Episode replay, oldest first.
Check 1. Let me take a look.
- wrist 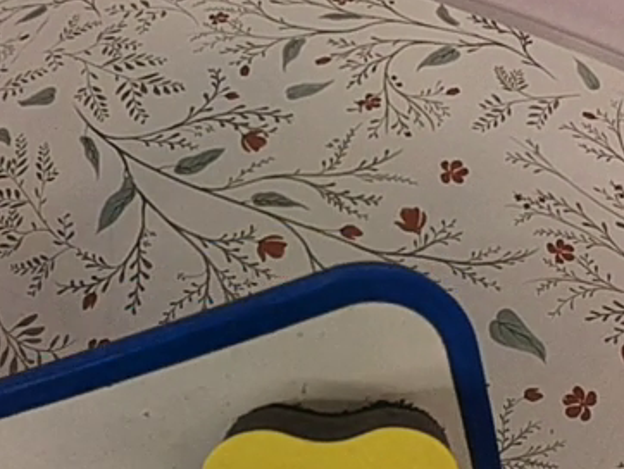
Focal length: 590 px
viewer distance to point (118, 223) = 32.1 cm
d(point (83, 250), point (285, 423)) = 26.0 cm
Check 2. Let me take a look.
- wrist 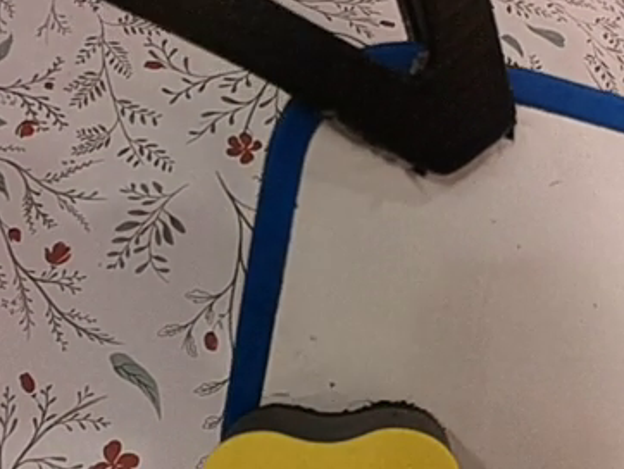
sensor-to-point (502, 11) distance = 39.4 cm
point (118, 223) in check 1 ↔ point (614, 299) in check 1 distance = 27.1 cm
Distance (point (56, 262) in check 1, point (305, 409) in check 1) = 26.1 cm
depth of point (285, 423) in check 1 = 8.6 cm
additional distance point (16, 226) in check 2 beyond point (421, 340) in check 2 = 15.6 cm
